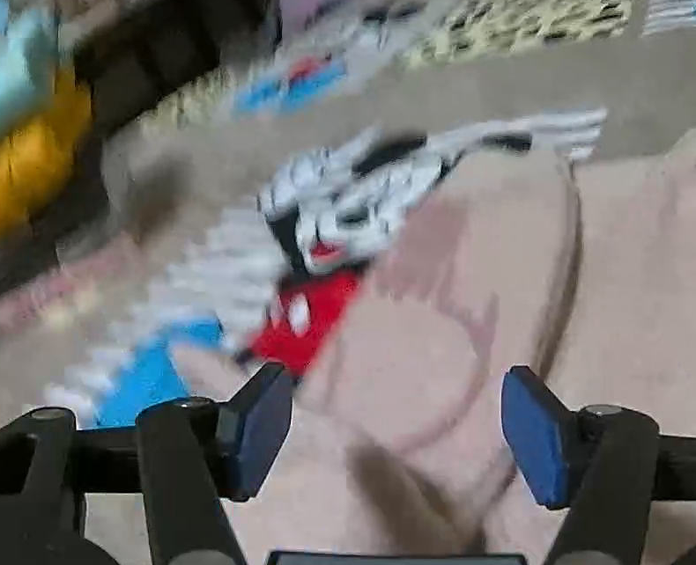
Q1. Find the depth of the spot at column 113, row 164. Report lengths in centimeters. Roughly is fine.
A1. 60cm.

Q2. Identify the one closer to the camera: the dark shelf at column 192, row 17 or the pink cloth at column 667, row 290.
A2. The pink cloth.

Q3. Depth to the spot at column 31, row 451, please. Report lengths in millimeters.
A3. 80mm.

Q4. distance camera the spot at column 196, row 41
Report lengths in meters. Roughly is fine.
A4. 2.15m.

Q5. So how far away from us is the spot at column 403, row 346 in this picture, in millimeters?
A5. 268mm.

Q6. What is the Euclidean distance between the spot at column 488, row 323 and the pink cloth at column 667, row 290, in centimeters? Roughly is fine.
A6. 7cm.

